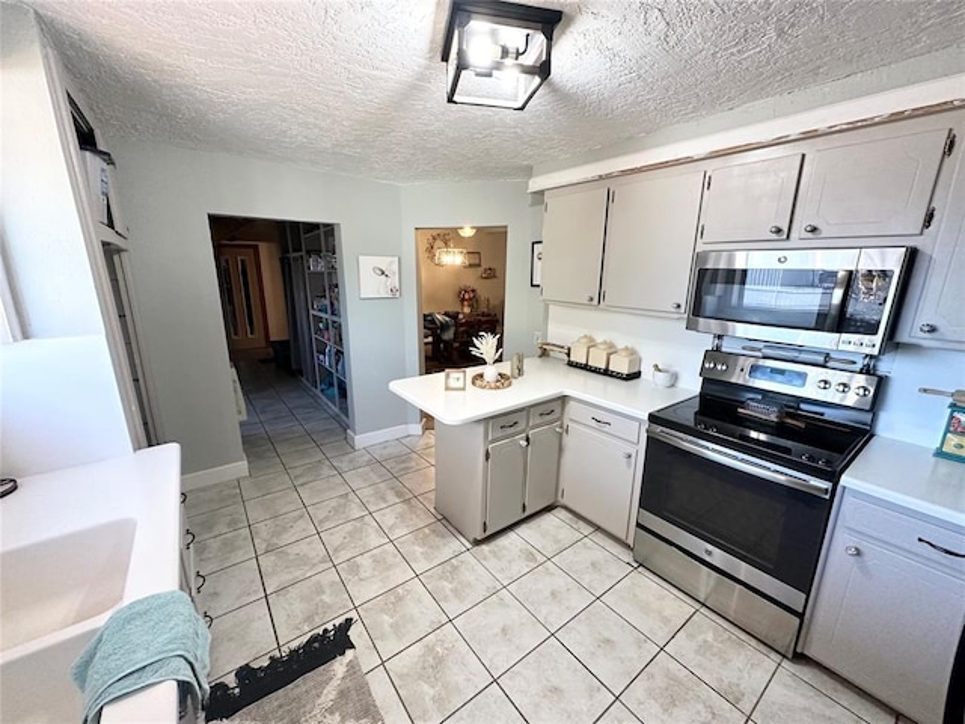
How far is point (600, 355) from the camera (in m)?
2.660
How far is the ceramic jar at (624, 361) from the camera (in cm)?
255.7
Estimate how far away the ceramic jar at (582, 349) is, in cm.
277.7
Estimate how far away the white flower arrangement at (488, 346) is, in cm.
245.3
